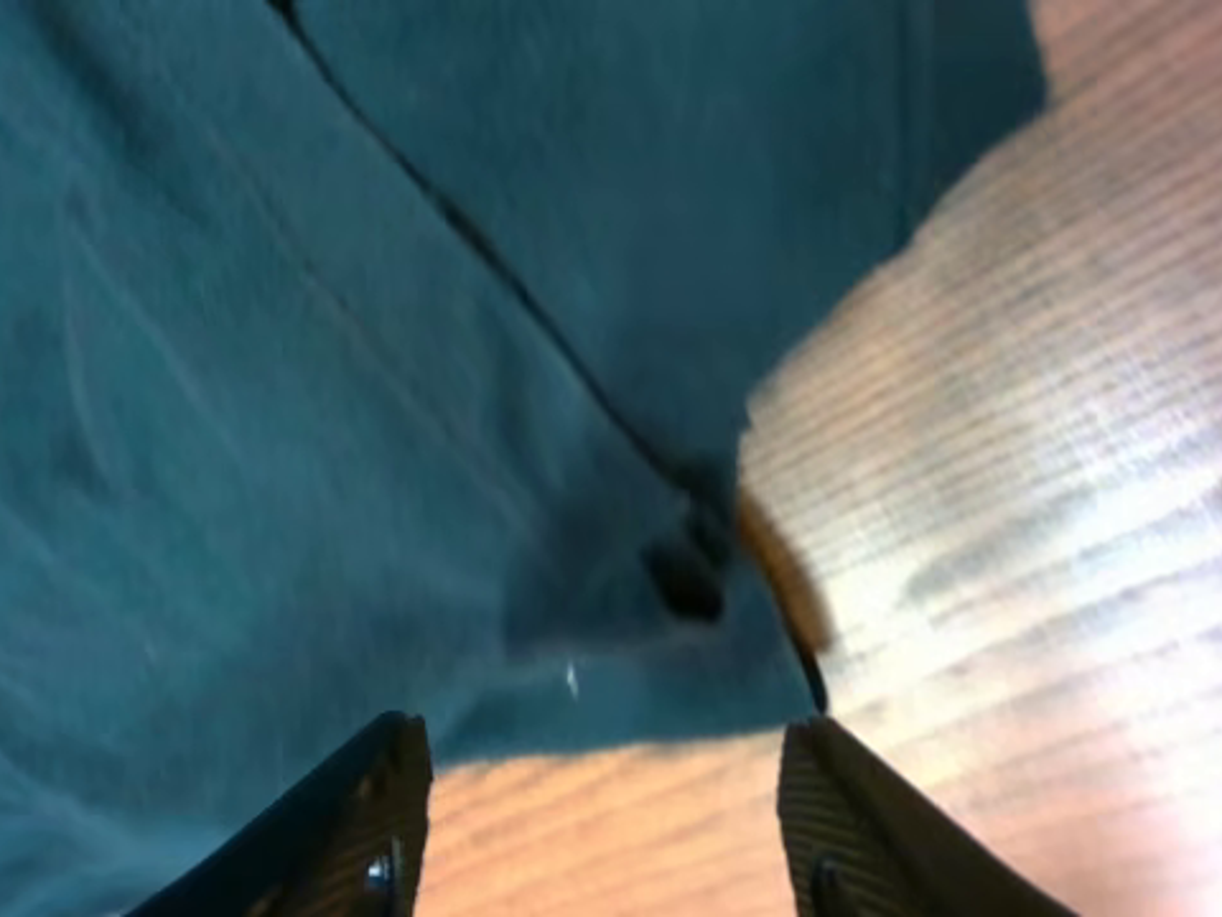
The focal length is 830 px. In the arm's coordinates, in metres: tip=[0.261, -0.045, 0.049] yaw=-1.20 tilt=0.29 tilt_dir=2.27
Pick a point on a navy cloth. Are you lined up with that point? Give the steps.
Navy cloth: at (306, 291)
Spot straight below the gripper: (692, 497)
Gap right in the image ≈ -0.071 m
Gap up in the image ≈ 0.030 m
Image right, in the arm's axes = (cos(yaw), sin(yaw)) = (cos(-1.20), sin(-1.20)) = (0.362, -0.932)
Image up, in the arm's axes = (-sin(yaw), cos(yaw)) = (0.932, 0.362)
Move = gap right × image right + gap up × image up = -0.071 × (0.362, -0.932) + 0.030 × (0.932, 0.362) = (0.002, 0.077) m
Target = tip + move = (0.261, -0.045) + (0.002, 0.077) = (0.263, 0.032) m
Length of the move = √(0.002² + 0.077²) = 0.077 m
Lined up (within 0.02 m)? 0.077 ≥ 0.02, so no
